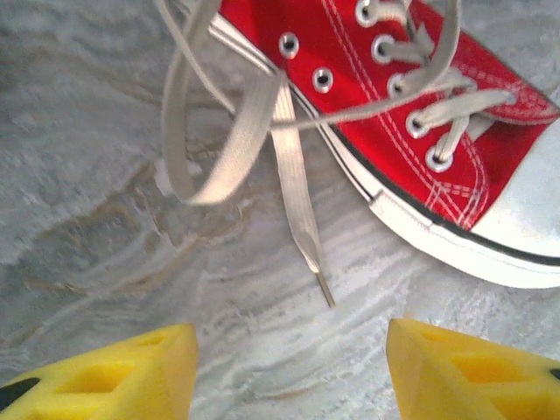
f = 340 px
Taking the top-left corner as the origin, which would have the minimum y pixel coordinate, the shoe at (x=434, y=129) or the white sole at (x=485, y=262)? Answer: The shoe
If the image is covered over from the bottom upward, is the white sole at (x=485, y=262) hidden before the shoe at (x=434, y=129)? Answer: Yes
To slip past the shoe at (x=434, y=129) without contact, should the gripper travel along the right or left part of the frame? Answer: Left
